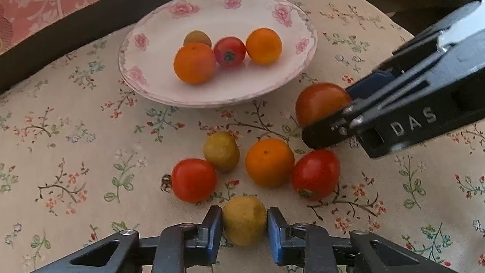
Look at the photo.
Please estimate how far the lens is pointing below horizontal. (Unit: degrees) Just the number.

56

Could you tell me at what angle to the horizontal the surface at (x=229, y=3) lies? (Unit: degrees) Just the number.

46

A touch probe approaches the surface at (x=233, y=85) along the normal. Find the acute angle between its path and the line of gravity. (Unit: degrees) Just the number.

5

